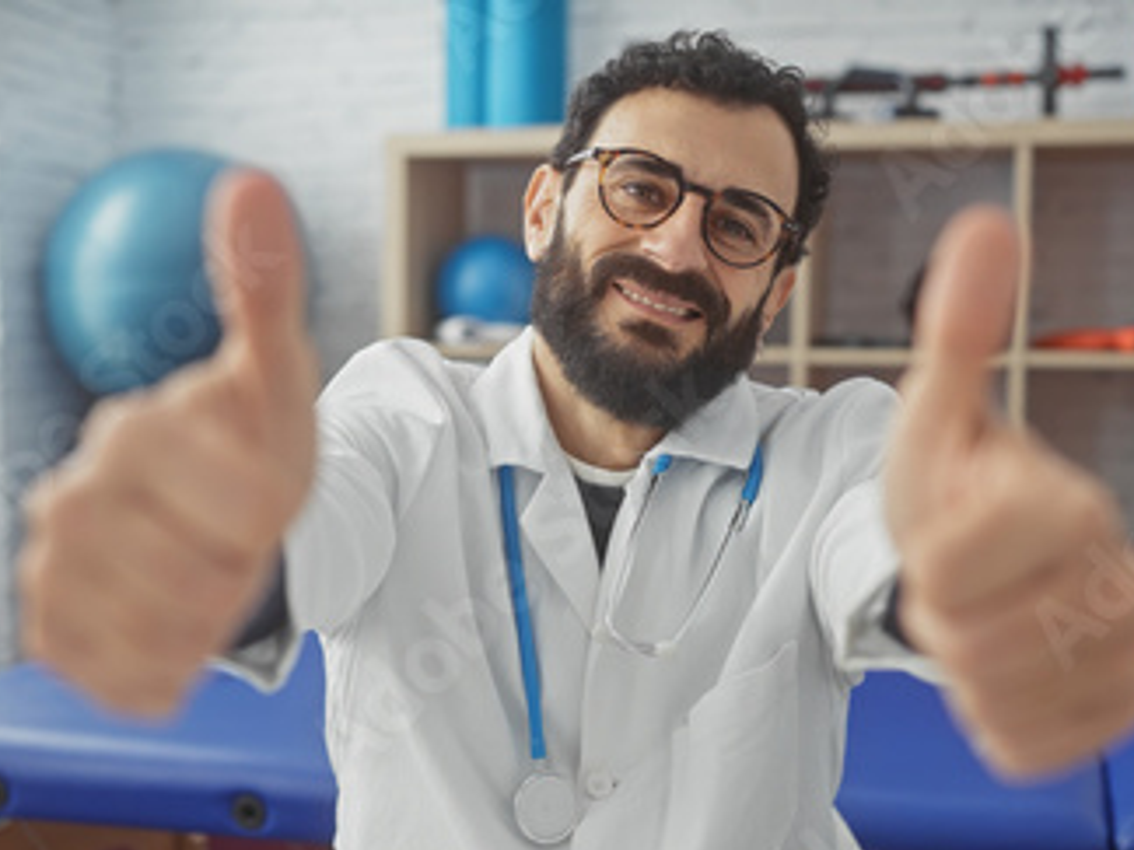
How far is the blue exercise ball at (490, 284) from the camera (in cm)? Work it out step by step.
Endpoints: (434, 279), (534, 279)
Real span ≈ 23.9 cm
Span in pixels = 534 - 434 = 100 px
Focal length ≈ 1350 px
Distance = focal length × real span / span in pixels = 1350 × 23.9 / 100 = 322.6 cm
